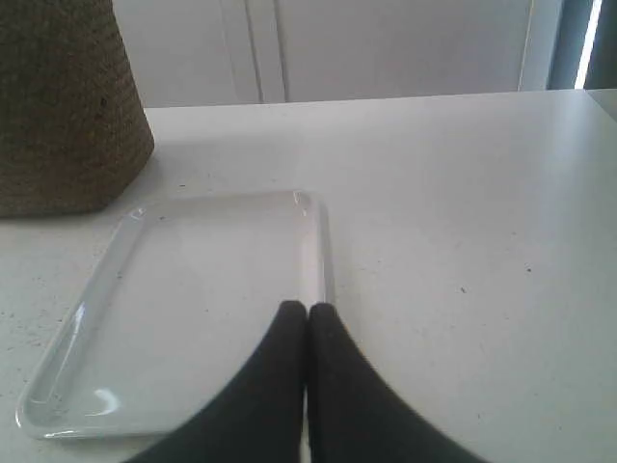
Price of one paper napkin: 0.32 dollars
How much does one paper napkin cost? 0.32 dollars
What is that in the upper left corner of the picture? A brown, rough-textured object with a rounded side
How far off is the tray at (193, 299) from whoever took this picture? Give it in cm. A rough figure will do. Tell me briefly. 38 centimeters or so.
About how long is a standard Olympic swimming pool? 50 metres
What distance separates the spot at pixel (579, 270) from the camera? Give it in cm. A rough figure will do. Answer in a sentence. The spot at pixel (579, 270) sits about 37 centimeters away.
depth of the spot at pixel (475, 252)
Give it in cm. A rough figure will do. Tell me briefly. Somewhere near 40 centimeters.
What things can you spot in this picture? A white tray, a brown rounded object, a pale tabletop and dark gripper fingers
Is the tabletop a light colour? Yes, it is
